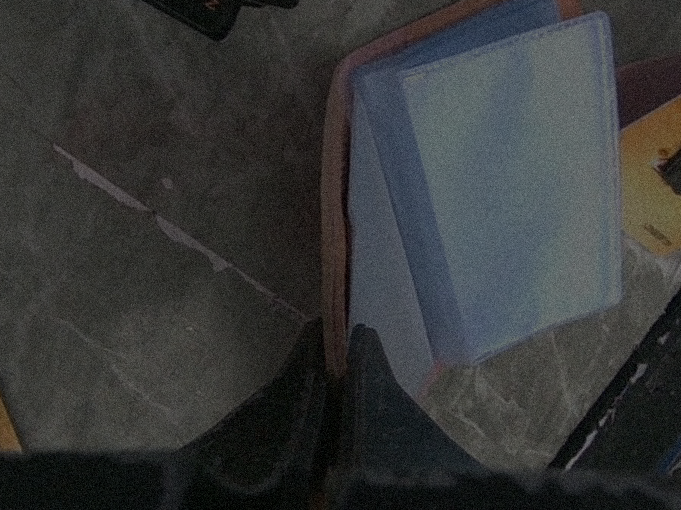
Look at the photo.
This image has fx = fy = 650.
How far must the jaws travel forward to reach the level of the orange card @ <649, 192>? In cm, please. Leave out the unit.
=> 6.4
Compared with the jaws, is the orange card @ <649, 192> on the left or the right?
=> right
